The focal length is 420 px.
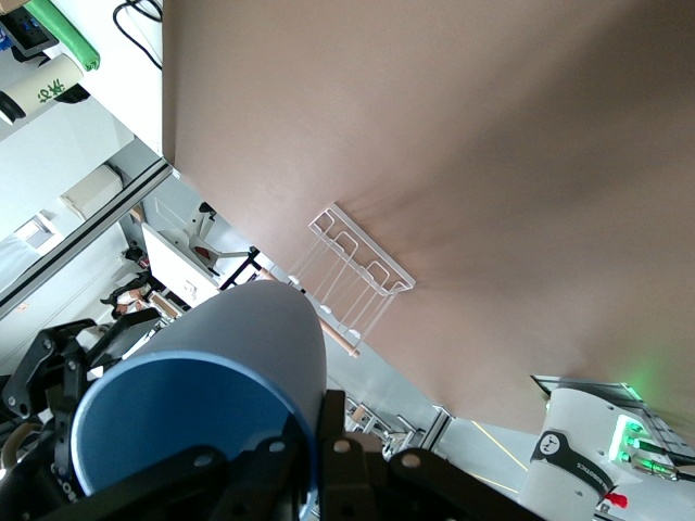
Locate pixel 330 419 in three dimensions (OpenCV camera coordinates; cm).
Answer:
(-0.6, 5.1, 13.5)

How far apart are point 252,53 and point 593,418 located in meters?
0.80

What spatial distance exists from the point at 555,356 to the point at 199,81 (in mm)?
810

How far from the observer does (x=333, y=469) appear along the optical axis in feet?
0.35

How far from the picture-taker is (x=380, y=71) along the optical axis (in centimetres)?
49.6

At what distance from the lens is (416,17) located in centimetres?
41.9

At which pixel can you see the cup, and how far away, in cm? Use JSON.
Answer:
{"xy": [213, 408], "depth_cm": 18.8}

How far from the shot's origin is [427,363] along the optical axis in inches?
45.53

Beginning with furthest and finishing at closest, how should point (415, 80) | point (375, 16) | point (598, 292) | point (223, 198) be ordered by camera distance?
point (223, 198), point (598, 292), point (415, 80), point (375, 16)

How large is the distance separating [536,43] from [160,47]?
0.67m

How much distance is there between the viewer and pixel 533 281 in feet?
2.03

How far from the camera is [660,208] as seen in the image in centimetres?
41.5

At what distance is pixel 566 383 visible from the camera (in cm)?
78.5

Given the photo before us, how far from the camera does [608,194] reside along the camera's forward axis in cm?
43.8

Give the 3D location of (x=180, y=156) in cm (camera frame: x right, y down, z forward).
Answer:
(-44.9, -27.9, 110.8)

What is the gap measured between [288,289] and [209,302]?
3.8cm

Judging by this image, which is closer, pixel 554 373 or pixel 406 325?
pixel 554 373

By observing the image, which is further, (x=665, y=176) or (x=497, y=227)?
(x=497, y=227)
